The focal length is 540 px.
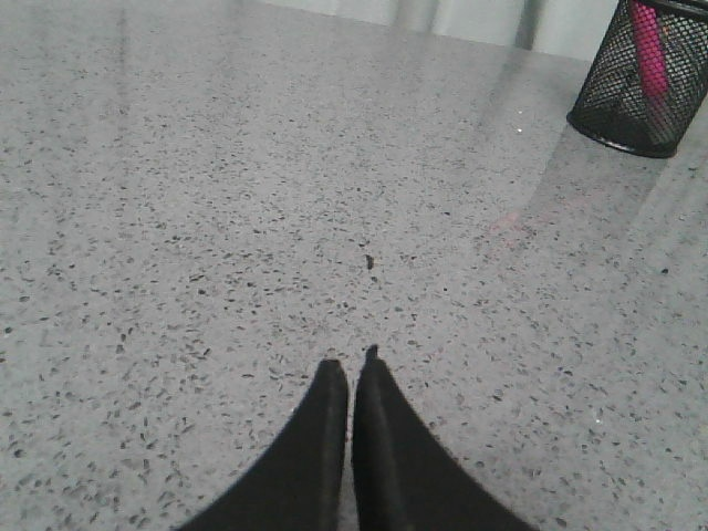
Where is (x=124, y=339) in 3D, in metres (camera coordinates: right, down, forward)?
(-0.071, 0.030, 0.170)

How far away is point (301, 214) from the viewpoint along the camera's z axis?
9.65 inches

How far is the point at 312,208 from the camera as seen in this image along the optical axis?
9.86 inches

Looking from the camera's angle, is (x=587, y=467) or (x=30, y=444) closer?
(x=30, y=444)

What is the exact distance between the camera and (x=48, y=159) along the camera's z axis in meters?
0.241

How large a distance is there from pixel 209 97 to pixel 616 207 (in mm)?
246

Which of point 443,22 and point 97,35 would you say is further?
point 443,22

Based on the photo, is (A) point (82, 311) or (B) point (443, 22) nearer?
(A) point (82, 311)

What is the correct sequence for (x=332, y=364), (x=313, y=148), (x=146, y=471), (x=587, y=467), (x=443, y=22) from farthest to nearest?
(x=443, y=22)
(x=313, y=148)
(x=587, y=467)
(x=146, y=471)
(x=332, y=364)

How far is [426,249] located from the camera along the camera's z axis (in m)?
0.242

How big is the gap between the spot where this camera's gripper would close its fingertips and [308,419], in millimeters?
31

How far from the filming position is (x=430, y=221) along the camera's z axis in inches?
10.33

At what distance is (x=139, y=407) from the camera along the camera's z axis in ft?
0.497

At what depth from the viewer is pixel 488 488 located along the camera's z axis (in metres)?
0.152

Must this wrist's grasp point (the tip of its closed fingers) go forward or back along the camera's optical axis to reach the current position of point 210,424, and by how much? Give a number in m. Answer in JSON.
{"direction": "forward", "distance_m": 0.035}

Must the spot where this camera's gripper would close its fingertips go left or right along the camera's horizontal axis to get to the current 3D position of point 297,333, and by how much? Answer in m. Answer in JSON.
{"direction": "left", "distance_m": 0.019}

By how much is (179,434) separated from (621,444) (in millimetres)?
134

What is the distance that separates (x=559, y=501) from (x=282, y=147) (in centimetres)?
21.1

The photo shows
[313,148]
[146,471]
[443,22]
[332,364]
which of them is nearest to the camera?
[332,364]

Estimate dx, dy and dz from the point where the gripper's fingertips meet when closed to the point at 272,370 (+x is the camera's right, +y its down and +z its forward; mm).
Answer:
(-25, 7, 55)

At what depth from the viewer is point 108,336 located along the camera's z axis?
0.169 meters

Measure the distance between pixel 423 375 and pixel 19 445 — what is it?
0.115m

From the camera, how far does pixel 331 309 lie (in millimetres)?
198

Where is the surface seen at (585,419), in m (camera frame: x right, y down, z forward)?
(0.075, 0.057, 0.179)

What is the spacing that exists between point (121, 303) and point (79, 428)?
4.7 cm

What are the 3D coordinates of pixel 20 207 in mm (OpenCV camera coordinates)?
(-128, -14, 211)

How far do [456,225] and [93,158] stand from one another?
171 mm
